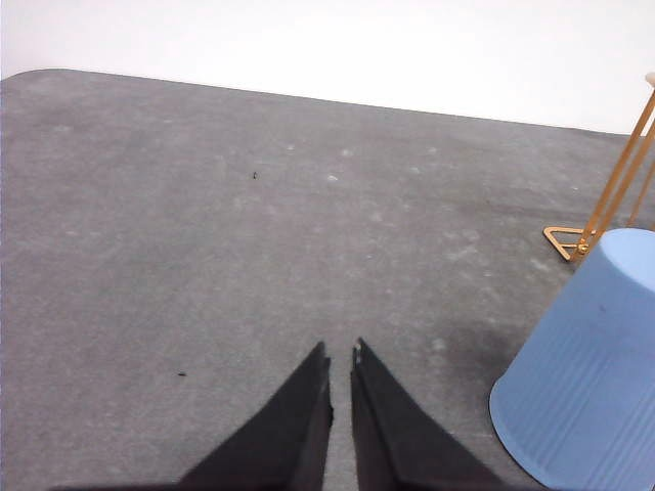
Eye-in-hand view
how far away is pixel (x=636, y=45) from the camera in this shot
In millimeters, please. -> Approx. 661 millimeters.
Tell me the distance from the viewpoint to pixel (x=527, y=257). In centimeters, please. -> Approx. 39.4 centimeters.
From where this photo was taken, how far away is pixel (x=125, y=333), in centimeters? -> Approx. 26.6 centimeters.
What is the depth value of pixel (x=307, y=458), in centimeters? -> Approx. 8.2 centimeters.
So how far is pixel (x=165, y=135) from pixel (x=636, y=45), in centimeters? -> Approx. 65.1 centimeters.
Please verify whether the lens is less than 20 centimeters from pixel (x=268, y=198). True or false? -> False.
